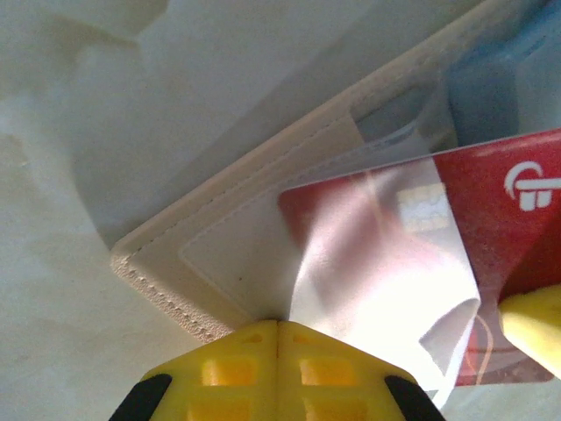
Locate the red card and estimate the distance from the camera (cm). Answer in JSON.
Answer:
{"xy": [491, 220], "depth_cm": 7.7}

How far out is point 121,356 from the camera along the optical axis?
0.280ft

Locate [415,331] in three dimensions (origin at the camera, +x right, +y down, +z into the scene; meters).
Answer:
(0.041, 0.034, 0.099)

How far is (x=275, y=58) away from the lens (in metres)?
0.067

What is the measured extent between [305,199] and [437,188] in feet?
0.096

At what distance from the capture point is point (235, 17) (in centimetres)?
6.3

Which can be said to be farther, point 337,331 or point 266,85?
point 337,331

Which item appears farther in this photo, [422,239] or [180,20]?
[422,239]

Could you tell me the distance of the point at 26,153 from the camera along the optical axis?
0.202ft

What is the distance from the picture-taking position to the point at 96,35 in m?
0.058

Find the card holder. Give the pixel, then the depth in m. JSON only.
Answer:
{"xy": [211, 246], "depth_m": 0.080}

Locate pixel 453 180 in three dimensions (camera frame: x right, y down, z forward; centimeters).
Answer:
(3.8, -0.7, 7.4)

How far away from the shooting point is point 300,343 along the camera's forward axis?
0.079 m

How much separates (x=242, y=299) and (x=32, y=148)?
55 millimetres

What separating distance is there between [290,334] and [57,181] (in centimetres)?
5.9

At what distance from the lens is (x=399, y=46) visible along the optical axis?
0.074m

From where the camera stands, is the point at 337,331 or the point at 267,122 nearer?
the point at 267,122

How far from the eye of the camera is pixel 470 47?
0.078 metres

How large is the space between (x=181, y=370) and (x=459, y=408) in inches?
5.44
